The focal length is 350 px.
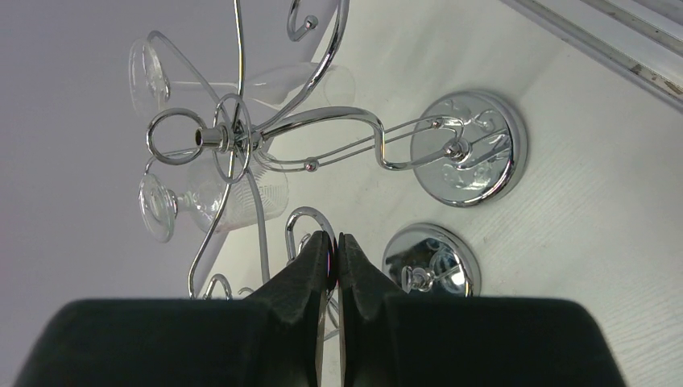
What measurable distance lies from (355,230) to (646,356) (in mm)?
385

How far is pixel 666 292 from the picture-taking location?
12.94 inches

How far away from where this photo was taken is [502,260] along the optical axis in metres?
0.430

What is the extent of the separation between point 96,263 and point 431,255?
653mm

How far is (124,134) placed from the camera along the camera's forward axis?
532 mm

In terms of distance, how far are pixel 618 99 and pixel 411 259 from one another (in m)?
0.300

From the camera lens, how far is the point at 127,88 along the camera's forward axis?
48.6 cm

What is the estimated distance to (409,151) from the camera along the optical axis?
1.661 ft

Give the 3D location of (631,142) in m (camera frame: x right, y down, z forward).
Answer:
(0.284, -0.049, 0.336)

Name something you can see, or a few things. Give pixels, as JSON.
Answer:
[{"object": "chrome hook", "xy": [304, 211]}]

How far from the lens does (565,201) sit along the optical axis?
0.379m

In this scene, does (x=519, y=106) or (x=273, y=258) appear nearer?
(x=519, y=106)

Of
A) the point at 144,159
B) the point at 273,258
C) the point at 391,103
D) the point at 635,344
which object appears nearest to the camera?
the point at 635,344

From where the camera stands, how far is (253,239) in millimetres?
807

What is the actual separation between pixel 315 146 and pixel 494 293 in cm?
37.7

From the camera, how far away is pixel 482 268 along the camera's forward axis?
449 millimetres

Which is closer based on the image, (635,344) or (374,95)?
(635,344)

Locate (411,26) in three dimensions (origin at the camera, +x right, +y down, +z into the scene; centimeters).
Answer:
(10.1, -23.3, 48.6)
